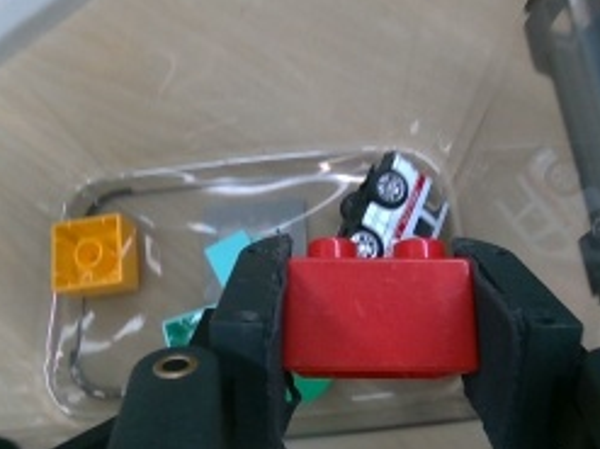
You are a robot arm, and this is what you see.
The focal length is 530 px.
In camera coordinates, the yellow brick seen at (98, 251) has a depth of 0.238 m.
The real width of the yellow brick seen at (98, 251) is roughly 0.037 m.
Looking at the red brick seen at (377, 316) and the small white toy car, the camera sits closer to the red brick.
